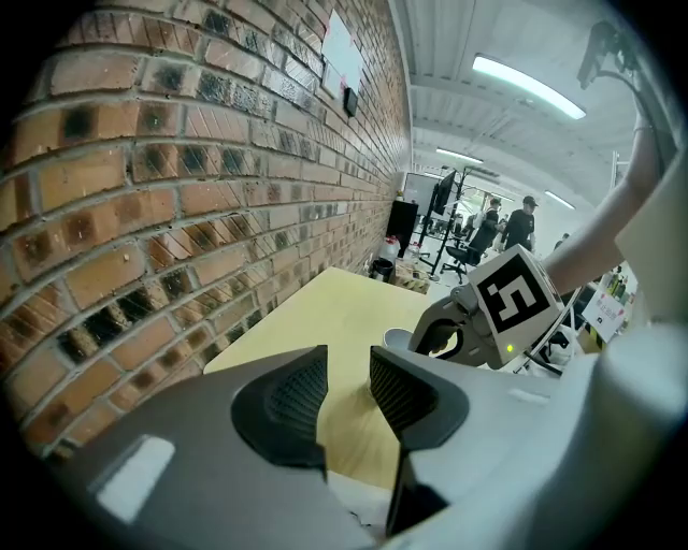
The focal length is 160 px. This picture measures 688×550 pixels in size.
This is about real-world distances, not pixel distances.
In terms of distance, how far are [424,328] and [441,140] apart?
4.617 metres

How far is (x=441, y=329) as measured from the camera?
194 mm

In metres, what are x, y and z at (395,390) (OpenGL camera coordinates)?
(0.029, -0.072, -0.081)

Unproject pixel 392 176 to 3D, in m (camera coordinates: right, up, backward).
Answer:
(0.571, 1.131, -1.802)

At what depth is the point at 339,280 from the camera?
2.124 feet

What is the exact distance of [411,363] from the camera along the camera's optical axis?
8.0 centimetres

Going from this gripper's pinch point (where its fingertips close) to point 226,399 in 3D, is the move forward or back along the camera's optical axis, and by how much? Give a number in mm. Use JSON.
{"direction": "back", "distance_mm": 61}

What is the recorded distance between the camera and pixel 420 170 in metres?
3.890

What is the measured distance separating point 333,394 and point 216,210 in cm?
39.6

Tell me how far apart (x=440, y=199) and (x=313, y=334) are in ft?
9.073

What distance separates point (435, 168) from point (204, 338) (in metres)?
5.209

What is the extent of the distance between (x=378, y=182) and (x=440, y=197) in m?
1.666

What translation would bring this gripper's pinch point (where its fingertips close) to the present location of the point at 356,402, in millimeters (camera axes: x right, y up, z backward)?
(11, -200, -146)

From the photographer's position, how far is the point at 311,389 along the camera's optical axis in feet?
0.315

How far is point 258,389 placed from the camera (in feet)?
0.202

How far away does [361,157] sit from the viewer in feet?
2.413

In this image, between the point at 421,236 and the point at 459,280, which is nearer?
the point at 459,280

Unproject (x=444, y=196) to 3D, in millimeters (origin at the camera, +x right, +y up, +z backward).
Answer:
(1475, 1093, -2110)

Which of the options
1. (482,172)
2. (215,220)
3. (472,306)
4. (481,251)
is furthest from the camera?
(482,172)

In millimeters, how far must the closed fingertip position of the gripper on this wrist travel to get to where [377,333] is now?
345

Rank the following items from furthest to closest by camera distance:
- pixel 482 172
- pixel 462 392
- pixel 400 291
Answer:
pixel 482 172 → pixel 400 291 → pixel 462 392

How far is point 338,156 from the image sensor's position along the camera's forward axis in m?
0.528

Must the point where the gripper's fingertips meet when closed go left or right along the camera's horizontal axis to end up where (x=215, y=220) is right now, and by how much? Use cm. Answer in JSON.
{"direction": "left", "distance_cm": 23.1}

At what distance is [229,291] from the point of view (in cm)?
29.3

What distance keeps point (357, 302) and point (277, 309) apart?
0.255 meters

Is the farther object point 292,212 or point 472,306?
point 292,212

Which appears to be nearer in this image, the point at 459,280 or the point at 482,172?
the point at 459,280
